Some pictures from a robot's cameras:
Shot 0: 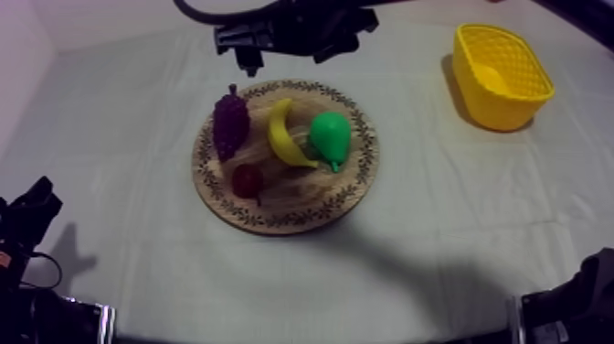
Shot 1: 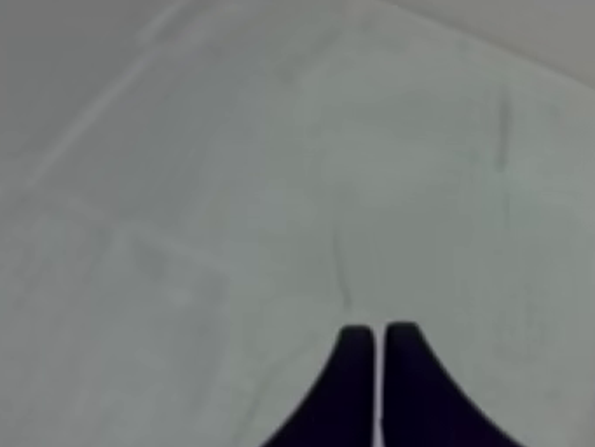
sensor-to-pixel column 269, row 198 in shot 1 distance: 16.8 inches
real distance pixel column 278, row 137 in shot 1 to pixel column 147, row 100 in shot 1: 3.9 inches
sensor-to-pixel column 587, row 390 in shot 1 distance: 14.1 inches
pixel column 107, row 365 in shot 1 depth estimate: 12.5 inches
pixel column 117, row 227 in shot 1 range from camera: 15.1 inches
